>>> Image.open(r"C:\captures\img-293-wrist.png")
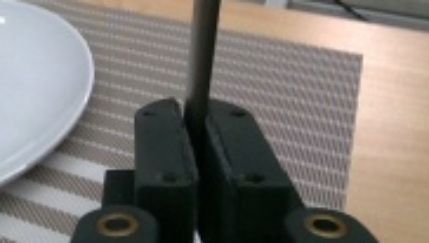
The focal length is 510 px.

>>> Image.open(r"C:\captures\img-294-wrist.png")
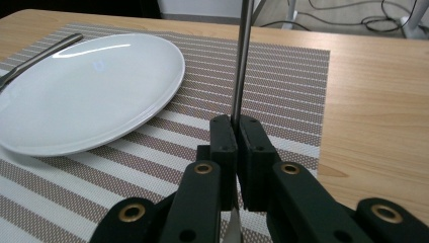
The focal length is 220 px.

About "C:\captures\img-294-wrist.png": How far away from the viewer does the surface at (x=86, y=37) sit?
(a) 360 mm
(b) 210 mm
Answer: (a) 360 mm
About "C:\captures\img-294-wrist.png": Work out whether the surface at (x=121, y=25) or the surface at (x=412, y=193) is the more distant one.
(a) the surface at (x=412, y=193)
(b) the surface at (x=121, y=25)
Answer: (b) the surface at (x=121, y=25)
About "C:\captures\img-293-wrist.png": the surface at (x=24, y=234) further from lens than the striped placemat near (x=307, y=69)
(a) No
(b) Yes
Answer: (a) No
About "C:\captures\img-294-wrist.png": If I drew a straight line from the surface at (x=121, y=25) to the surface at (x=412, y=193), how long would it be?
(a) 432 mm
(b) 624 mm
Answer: (a) 432 mm
